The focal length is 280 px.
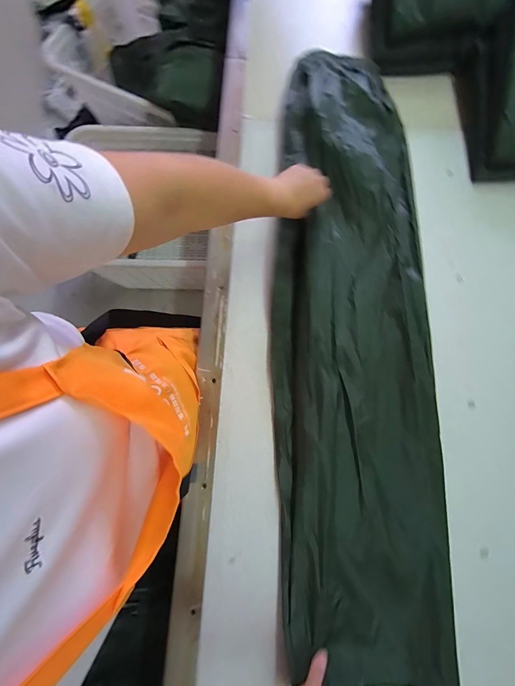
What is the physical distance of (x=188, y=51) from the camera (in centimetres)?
105.9

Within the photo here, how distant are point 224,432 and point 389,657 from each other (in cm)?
42.4

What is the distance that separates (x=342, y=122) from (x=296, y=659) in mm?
879

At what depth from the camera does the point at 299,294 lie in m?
0.50

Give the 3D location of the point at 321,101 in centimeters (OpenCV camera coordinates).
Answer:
(12.6, -45.5, 51.9)

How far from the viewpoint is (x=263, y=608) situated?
44.6 centimetres

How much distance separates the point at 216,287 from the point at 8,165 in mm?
399

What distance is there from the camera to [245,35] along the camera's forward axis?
2.351ft

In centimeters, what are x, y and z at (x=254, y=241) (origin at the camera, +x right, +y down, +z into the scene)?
(0.0, -20.0, 56.0)

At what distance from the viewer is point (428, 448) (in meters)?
0.45

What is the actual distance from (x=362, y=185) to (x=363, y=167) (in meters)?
0.03

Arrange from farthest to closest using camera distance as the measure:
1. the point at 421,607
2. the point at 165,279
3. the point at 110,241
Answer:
1. the point at 165,279
2. the point at 421,607
3. the point at 110,241

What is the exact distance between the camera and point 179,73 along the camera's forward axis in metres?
1.06

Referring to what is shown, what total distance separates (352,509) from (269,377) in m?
0.26

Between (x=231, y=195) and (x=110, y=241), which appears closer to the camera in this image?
(x=110, y=241)

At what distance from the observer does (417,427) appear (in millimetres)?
454

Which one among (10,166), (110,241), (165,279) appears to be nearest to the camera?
(10,166)

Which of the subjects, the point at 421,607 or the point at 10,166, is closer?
the point at 10,166

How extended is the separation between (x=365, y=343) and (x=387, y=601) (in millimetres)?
416

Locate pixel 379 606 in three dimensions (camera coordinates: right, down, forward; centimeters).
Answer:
(19.6, 41.6, 42.2)

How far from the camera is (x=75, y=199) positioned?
199 mm

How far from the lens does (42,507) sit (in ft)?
0.58
